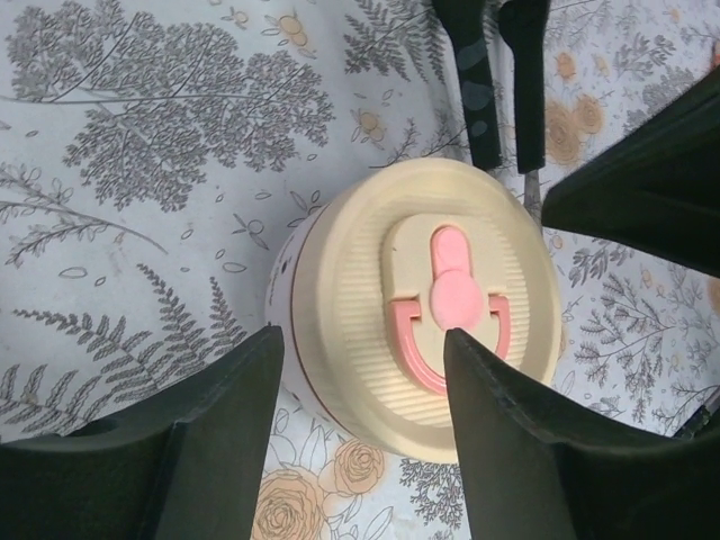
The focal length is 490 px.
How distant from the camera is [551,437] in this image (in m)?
0.067

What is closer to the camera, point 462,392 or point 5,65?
point 462,392

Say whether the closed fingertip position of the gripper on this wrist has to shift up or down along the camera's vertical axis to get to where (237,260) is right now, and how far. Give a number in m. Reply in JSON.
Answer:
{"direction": "up", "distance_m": 0.024}

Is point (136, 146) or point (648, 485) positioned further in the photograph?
point (136, 146)

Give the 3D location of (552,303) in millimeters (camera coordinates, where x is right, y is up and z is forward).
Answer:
(83, -14, 204)

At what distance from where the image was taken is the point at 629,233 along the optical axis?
0.176m

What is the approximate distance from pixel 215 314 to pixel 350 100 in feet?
0.420

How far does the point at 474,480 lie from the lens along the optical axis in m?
0.107

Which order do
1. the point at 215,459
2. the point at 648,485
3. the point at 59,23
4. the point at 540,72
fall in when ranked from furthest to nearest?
the point at 540,72 → the point at 59,23 → the point at 215,459 → the point at 648,485

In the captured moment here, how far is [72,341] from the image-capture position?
176 mm

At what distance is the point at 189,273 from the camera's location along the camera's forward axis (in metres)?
0.199

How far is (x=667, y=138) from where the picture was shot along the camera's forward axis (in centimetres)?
15.1

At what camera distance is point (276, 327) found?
142 millimetres

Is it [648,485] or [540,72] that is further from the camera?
[540,72]

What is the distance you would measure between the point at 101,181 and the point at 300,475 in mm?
146

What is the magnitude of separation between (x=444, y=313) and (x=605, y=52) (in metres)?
0.311

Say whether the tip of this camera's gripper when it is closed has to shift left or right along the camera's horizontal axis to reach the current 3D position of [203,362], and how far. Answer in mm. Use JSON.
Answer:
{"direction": "left", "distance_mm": 65}

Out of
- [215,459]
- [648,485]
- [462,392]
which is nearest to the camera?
[648,485]

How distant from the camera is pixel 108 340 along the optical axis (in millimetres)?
182

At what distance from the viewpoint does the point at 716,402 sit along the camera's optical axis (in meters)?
0.377

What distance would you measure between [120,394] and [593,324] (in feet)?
0.921

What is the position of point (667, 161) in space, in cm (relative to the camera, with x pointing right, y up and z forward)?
(9.9, 3.5, 15.3)

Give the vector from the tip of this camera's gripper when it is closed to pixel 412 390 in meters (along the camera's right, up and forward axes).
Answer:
(0.017, -0.023, 0.023)

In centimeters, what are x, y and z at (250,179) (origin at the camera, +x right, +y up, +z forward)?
(-4.9, 4.0, 21.8)

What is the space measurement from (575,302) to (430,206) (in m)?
0.175

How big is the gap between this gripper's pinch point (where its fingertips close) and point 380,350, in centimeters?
2.3

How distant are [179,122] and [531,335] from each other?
17.4cm
